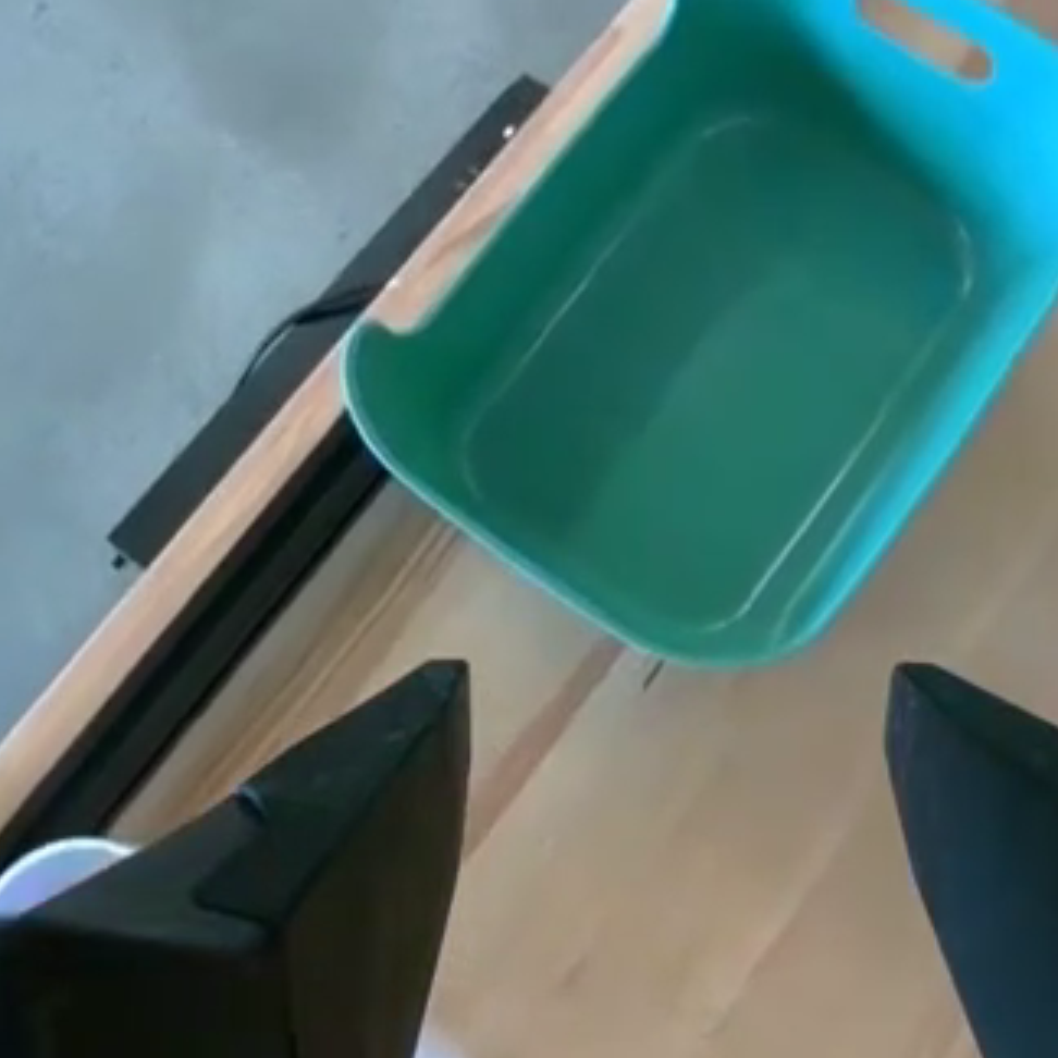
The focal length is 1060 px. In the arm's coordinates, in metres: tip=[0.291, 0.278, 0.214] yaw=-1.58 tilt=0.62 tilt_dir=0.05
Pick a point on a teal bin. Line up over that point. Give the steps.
Teal bin: at (729, 360)
Spot straight below the gripper: (673, 787)
Offset right in the picture ~ 0.022 m
Offset up in the picture ~ 0.136 m
Picture right, in the arm's axes = (cos(yaw), sin(yaw)) = (cos(-1.58), sin(-1.58)) = (-0.009, -1.000)
Picture up, in the arm's axes = (-sin(yaw), cos(yaw)) = (1.000, -0.009)
Move = offset right * picture right + offset up * picture up = 0.022 * (-0.009, -1.000) + 0.136 * (1.000, -0.009) = (0.136, -0.023) m
Goal = tip + move = (0.291, 0.278) + (0.136, -0.023) = (0.427, 0.255) m
Distance to move = sqrt(0.136**2 + (-0.023)**2) = 0.138 m
Lined up before moving (within 0.02 m)? 0.138 >= 0.02, so no
